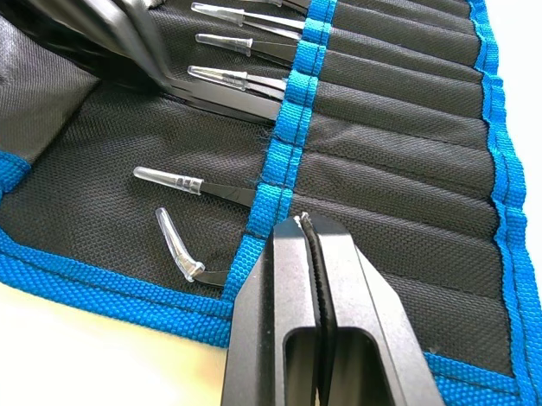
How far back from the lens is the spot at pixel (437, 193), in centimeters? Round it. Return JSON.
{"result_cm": 12}
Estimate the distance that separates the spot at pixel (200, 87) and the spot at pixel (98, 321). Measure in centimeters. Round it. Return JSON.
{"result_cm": 9}
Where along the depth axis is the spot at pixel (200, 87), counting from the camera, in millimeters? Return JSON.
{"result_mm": 135}
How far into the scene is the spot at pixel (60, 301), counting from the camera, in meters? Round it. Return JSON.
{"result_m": 0.09}
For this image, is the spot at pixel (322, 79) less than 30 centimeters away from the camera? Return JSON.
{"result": true}
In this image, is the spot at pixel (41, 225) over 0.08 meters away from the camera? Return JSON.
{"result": true}
